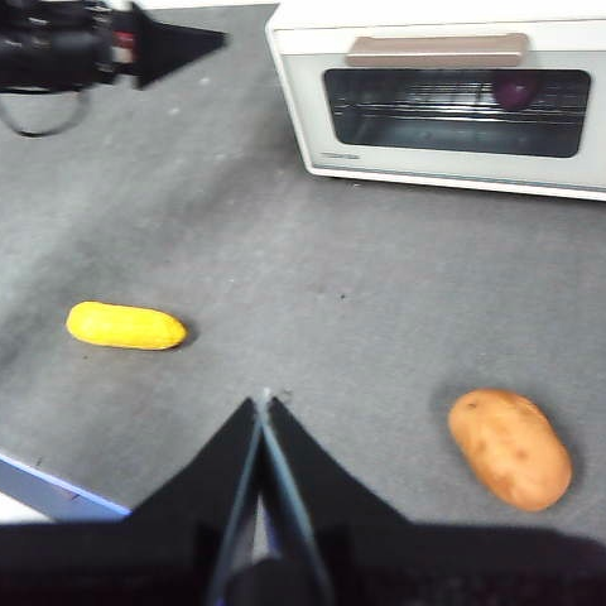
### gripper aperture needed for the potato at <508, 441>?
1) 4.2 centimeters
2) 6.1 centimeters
2)

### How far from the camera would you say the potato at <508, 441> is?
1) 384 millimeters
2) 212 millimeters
1)

